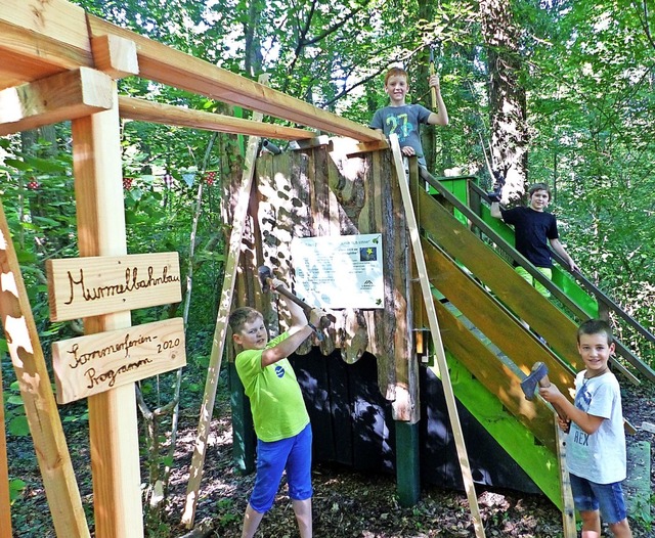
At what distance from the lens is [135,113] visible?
6.59ft

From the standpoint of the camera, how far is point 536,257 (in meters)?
4.08

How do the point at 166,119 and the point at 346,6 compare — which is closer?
the point at 166,119

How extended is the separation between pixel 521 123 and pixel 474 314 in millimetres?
3205

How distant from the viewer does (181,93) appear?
3.23m

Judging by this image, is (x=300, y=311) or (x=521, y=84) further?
(x=521, y=84)

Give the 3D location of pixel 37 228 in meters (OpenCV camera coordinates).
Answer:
(-1.37, -0.19, 2.17)

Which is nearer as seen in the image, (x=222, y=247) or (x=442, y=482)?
(x=442, y=482)

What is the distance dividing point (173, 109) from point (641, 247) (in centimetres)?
640

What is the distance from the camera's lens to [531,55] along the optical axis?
21.4 ft

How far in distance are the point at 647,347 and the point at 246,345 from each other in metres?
5.78

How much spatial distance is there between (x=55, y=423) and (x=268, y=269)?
5.95ft

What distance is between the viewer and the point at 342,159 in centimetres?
365

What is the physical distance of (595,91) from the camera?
6207mm

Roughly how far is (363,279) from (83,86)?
265 centimetres

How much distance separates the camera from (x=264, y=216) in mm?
4035

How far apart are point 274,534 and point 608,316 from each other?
3.12 metres

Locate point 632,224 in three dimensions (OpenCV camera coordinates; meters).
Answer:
(4.07, -0.59, 6.12)

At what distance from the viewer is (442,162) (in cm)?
1256

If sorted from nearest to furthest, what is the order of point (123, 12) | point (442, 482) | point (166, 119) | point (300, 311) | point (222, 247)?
1. point (166, 119)
2. point (300, 311)
3. point (442, 482)
4. point (222, 247)
5. point (123, 12)

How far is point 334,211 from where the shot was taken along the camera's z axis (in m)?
3.71

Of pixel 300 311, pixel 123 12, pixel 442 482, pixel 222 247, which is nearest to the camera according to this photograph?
pixel 300 311

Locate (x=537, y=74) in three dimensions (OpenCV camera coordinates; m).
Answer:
(2.92, -2.70, 6.38)
